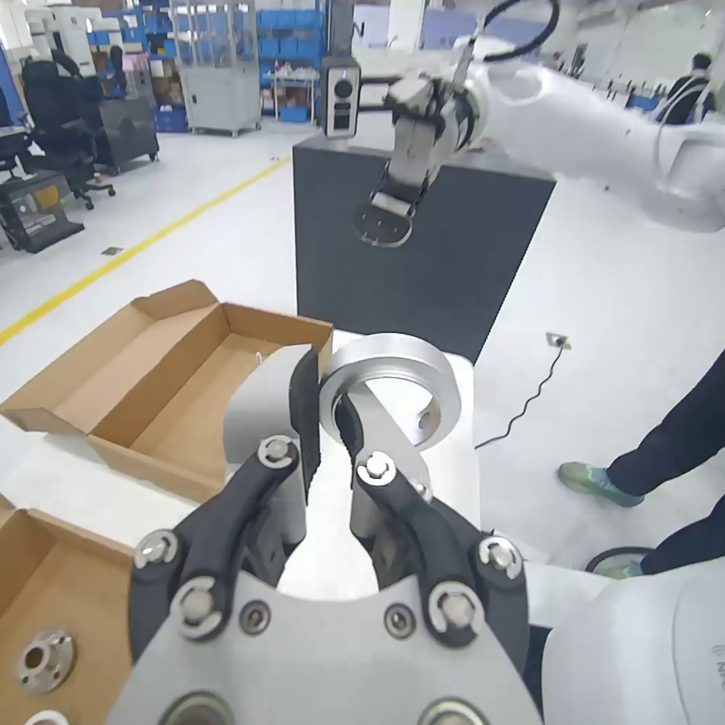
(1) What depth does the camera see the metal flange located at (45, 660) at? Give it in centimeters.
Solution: 28.3 centimeters
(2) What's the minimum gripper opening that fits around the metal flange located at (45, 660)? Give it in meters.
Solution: 0.058 meters
